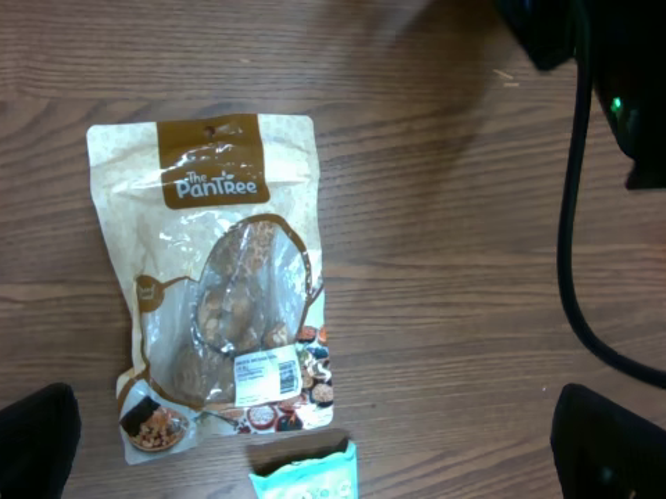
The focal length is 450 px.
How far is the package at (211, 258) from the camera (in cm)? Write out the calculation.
Physical span ~ 21.6 cm
Endpoints: (200, 121), (226, 433)
Apparent span = sqrt((226 - 200)**2 + (433 - 121)**2) = 313 px
Depth = focal length * physical span / apparent span = 450 * 21.6 / 313 = 31.1 cm
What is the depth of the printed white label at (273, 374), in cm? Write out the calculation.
Physical span ~ 4.6 cm
Endpoints: (235, 382), (299, 369)
Apparent span = sqrt((299 - 235)**2 + (382 - 369)**2) = 65 px
Depth = focal length * physical span / apparent span = 450 * 4.6 / 65 = 31.8 cm
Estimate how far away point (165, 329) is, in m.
0.29
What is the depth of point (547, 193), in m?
0.38
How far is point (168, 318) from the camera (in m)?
0.29
